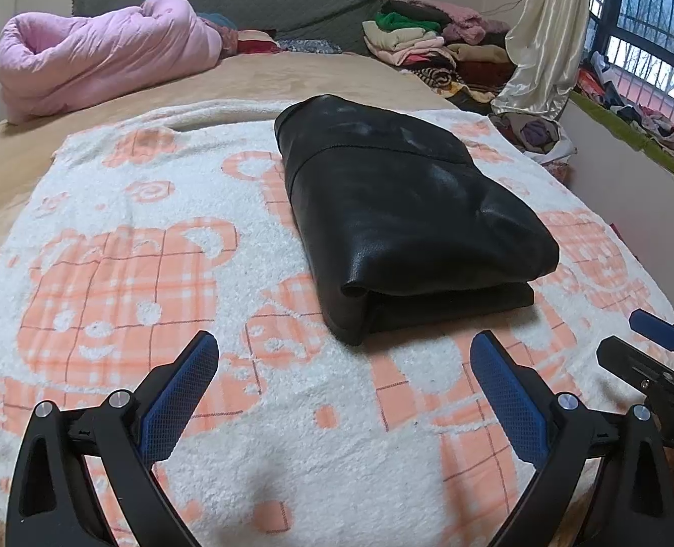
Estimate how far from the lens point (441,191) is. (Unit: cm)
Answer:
Somewhere near 23.9 cm.
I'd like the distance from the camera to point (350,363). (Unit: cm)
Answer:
I'd say 21.4 cm.
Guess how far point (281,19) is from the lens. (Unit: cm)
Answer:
The camera is 141.3 cm from point (281,19).
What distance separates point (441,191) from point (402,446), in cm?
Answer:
About 19.4 cm apart.
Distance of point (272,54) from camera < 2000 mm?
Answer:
Yes
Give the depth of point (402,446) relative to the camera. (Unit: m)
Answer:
I'd estimate 0.176 m.
